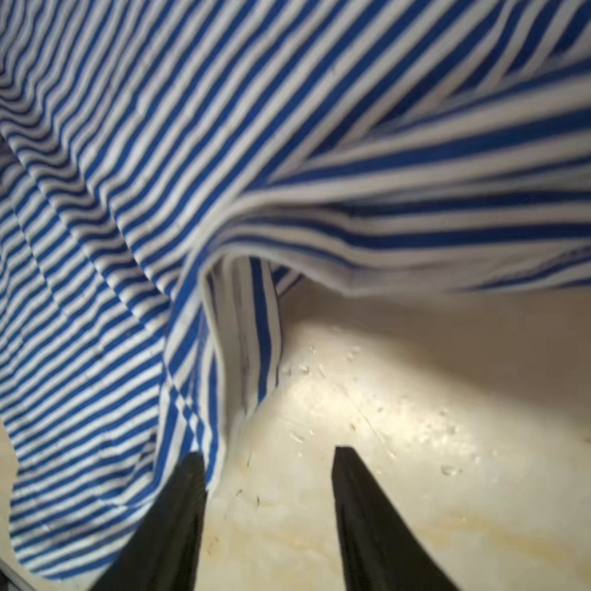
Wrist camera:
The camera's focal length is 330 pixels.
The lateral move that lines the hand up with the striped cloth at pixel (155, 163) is 0.047 metres left.
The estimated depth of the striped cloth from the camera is 0.147 metres.
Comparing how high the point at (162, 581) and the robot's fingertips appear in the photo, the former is lower.
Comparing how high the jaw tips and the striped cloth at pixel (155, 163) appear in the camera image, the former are lower.
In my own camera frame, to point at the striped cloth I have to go up.
